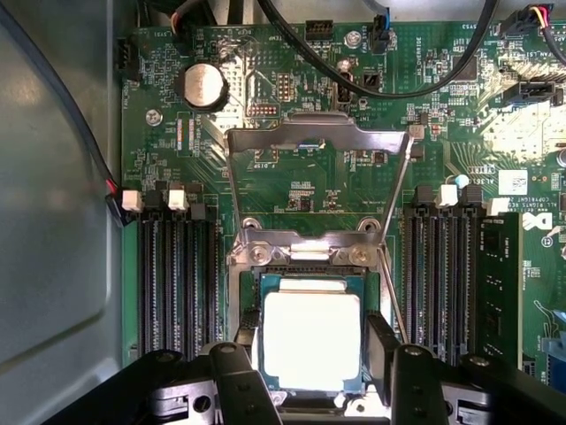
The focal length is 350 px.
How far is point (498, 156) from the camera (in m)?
0.161
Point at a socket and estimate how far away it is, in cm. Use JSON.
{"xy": [309, 266], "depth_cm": 15.9}
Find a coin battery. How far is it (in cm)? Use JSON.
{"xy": [202, 85], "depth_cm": 16.2}
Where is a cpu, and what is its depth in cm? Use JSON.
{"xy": [311, 339], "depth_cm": 15.1}
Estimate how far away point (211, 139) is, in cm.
16.6
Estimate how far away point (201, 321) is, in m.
0.165
